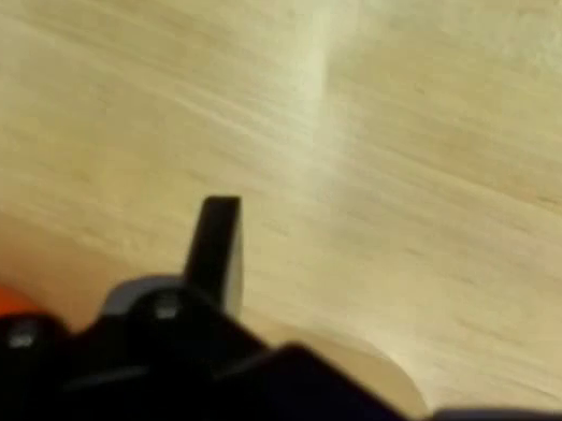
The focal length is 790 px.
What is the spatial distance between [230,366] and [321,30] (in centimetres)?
21.5

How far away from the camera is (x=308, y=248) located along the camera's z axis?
31.8cm

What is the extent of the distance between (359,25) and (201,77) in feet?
0.21

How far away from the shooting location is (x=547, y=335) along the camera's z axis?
0.31 m

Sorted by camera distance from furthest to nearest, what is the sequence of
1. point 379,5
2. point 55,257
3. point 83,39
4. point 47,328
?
point 55,257 → point 83,39 → point 379,5 → point 47,328

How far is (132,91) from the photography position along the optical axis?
1.026ft

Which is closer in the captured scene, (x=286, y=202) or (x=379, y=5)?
(x=379, y=5)

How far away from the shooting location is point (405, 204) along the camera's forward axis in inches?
12.03

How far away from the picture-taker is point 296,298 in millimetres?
324

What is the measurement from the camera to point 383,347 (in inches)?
12.73

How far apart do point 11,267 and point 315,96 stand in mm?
151

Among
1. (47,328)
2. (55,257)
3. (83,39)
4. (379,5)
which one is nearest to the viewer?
(47,328)

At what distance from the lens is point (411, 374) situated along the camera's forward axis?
32.4 cm

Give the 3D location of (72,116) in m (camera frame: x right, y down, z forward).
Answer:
(-0.084, -0.038, 0.320)

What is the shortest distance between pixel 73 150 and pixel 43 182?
1.9cm

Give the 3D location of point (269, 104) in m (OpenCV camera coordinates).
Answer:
(-0.005, -0.041, 0.305)

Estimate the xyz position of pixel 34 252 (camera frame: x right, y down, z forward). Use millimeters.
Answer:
(-104, 17, 340)

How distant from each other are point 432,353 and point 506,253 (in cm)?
5.1

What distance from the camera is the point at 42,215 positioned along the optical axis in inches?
13.18

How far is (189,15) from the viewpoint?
0.985 ft

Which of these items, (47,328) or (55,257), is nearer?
(47,328)

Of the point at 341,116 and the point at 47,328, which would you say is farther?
the point at 341,116

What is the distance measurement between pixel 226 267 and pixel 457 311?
8.02 inches
